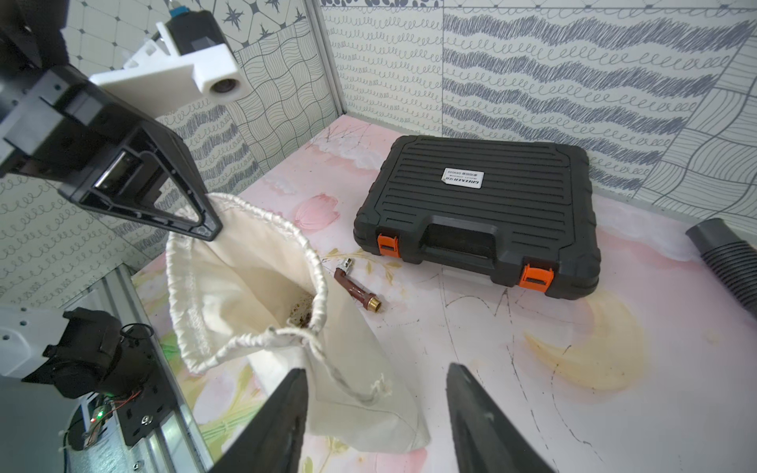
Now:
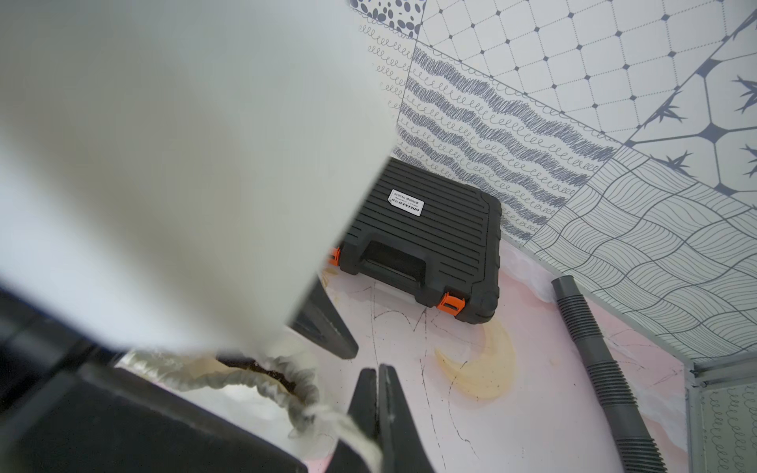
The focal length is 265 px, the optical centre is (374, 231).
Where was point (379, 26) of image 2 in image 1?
[403, 11]
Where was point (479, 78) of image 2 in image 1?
[523, 15]
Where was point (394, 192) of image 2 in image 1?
[447, 170]
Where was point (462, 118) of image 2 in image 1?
[513, 68]
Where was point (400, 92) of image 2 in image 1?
[439, 68]
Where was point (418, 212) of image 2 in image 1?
[478, 184]
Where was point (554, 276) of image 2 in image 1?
[690, 224]
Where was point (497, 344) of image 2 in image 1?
[613, 321]
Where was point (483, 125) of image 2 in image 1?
[541, 66]
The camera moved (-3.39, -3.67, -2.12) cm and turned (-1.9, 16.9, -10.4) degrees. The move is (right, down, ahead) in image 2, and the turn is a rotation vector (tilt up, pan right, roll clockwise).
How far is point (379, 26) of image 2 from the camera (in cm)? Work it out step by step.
In image 1: (403, 11)
Lens distortion: small, but non-square pixels can throw off triangulation
Estimated depth ≈ 58.3 cm
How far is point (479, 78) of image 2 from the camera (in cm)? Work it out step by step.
In image 1: (523, 15)
Lens distortion: small, but non-square pixels can throw off triangulation
Estimated depth ≈ 51.1 cm
